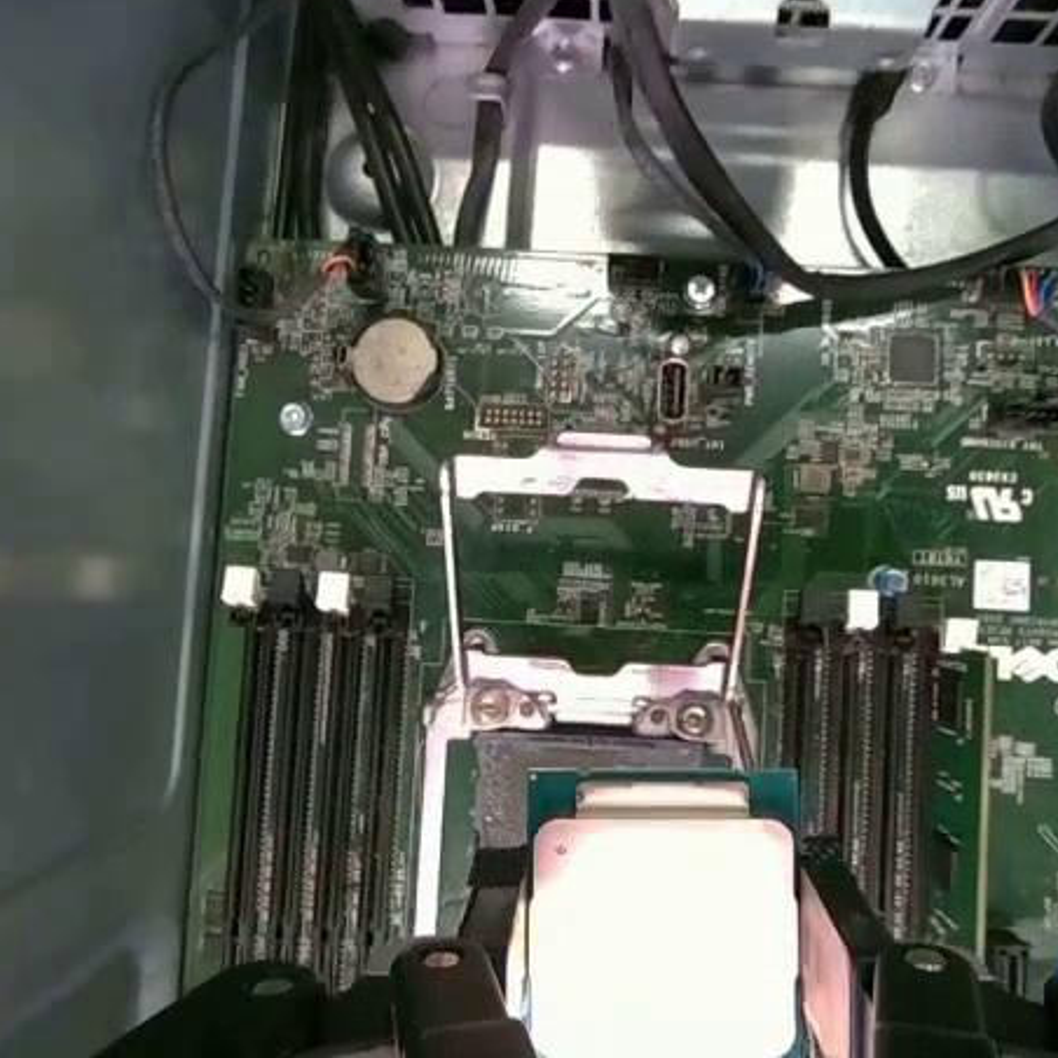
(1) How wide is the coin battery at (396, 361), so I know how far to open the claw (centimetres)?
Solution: Looks like 2.2 cm.
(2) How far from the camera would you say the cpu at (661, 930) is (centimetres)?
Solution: Close to 14.5 cm.
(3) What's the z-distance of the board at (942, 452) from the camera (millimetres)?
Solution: 220 mm, roughly.
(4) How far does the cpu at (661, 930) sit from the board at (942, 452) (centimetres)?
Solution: Approximately 13.0 cm.
